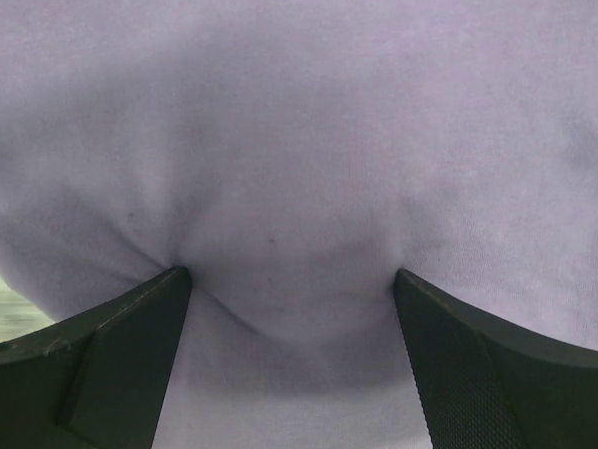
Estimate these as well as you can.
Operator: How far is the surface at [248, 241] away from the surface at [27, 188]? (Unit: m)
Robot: 0.078
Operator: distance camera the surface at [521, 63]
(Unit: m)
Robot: 0.132
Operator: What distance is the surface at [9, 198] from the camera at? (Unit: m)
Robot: 0.132
